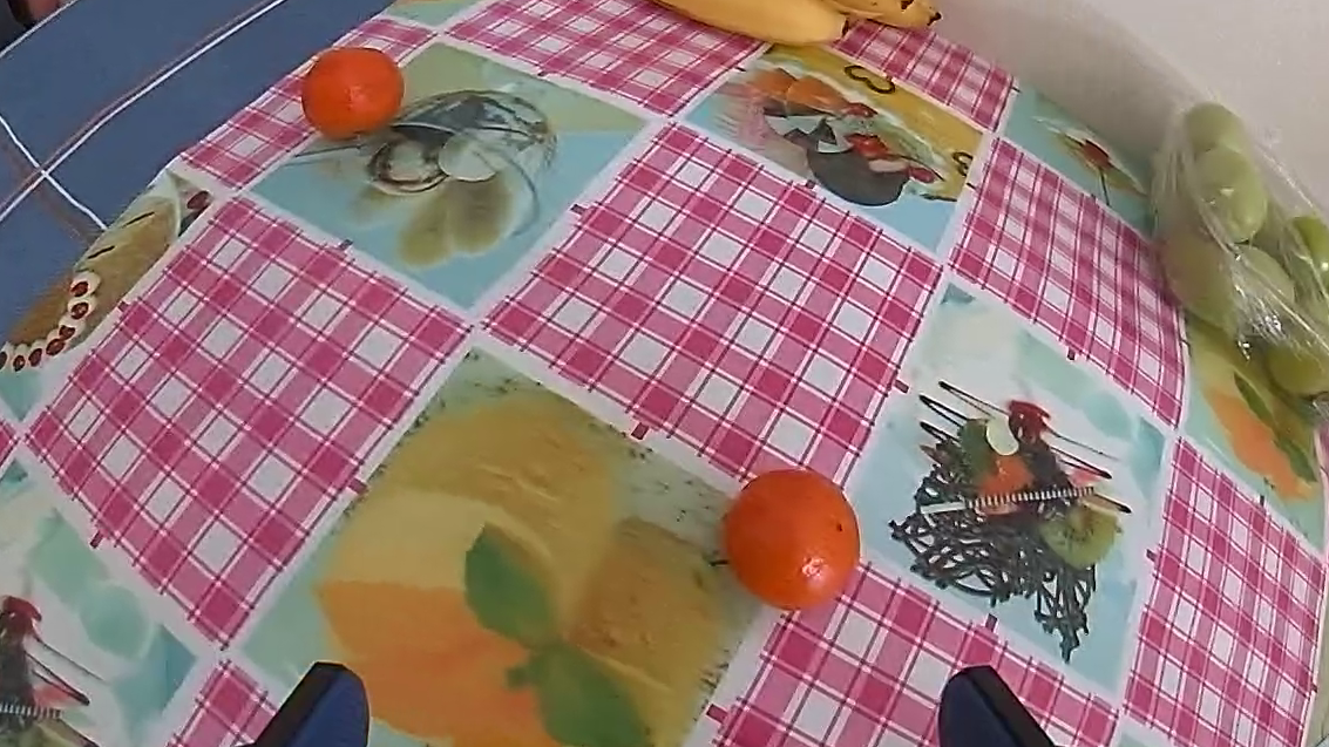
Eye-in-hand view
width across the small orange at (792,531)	3.5 centimeters
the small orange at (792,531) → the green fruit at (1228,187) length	27.8 centimeters
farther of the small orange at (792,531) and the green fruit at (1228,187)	the green fruit
